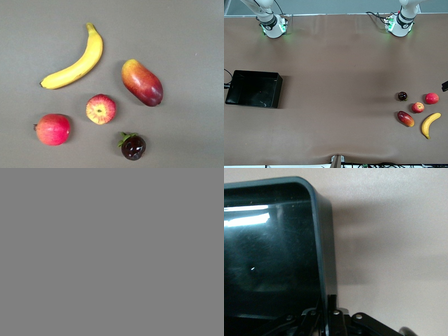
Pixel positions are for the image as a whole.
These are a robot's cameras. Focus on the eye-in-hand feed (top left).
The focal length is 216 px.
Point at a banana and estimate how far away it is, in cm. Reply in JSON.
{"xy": [77, 66], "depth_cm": 50.0}
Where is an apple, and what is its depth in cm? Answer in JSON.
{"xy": [101, 109], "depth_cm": 48.1}
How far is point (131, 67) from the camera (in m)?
0.481
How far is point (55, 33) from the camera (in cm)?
52.9
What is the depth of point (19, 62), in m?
0.545
